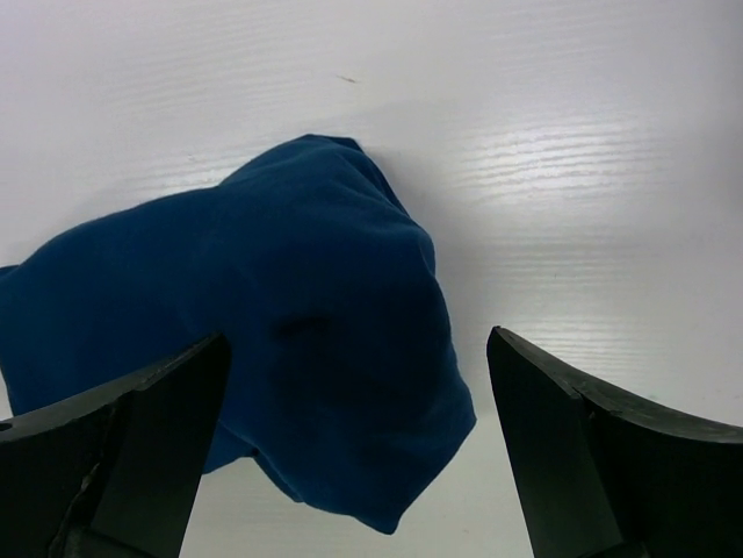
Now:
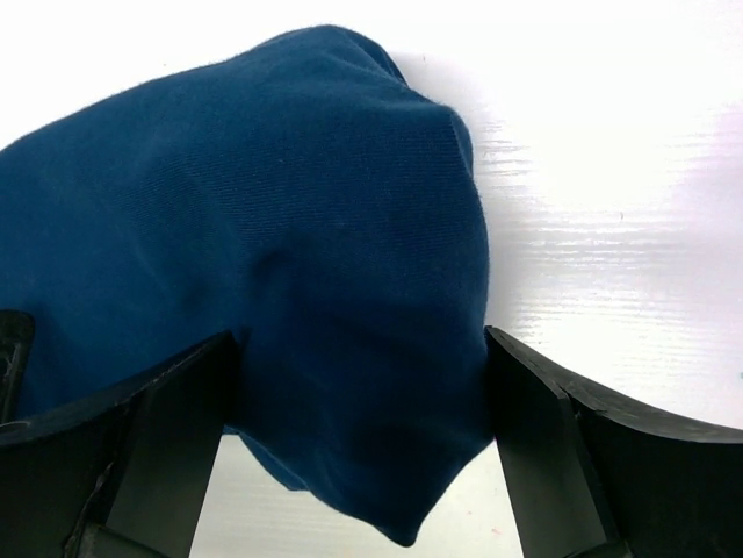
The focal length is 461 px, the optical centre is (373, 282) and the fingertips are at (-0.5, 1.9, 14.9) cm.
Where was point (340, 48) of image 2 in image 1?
[341, 173]
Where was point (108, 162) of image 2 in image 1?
[168, 252]
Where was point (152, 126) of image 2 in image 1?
[206, 229]
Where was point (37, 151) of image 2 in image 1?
[102, 238]
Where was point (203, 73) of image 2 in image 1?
[243, 190]
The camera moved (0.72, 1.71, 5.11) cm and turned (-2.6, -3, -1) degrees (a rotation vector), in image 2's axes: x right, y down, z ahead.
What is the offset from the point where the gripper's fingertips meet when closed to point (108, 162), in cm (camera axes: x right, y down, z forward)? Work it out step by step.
Match in image 1: (168, 252)
Lens distortion: small
Corrected for the turn = (168, 252) rotated by (2.6, 3, 1) degrees = (196, 228)
Shift in x = 196 - 108 = 88 px
Pixels from centre = 196 - 373 = -177 px
Depth = (focal length * move right - pixels from centre * move ahead) / shift = (461 * 0.72 - (-177) * 5.11) / 88 = (331.92 - (-904.47)) / 88 = 1236.39 / 88 = 14.0 cm
Right of the camera = (x - centre x) * depth / focal length = (108 - 373) * 14.0 / 461 = -8.0 cm
Down from the camera = (y - centre y) * depth / focal length = (162 - 282) * 14.0 / 461 = -3.6 cm
From the fingertips = (right, down, depth) - fingertips = (-8.0, -3.6, 14.0) - (-0.5, 1.9, 14.9) = (-7.5, -5.5, -0.9) cm
Is that point where the fingertips would close? no
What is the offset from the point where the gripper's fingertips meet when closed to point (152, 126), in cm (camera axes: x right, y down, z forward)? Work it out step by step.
Match in image 1: (206, 229)
Lens distortion: small
Corrected for the turn = (206, 229) rotated by (2.6, 3, 1) degrees = (233, 206)
Shift in x = 233 - 152 = 81 px
Pixels from centre = 233 - 373 = -140 px
Depth = (focal length * move right - pixels from centre * move ahead) / shift = (461 * 0.72 - (-140) * 5.11) / 81 = (331.92 - (-715.4)) / 81 = 1047.32 / 81 = 12.9 cm
Right of the camera = (x - centre x) * depth / focal length = (152 - 373) * 12.9 / 461 = -6.2 cm
Down from the camera = (y - centre y) * depth / focal length = (126 - 282) * 12.9 / 461 = -4.4 cm
From the fingertips = (right, down, depth) - fingertips = (-6.2, -4.4, 12.9) - (-0.5, 1.9, 14.9) = (-5.7, -6.3, -2.0) cm
Is that point where the fingertips would close? no
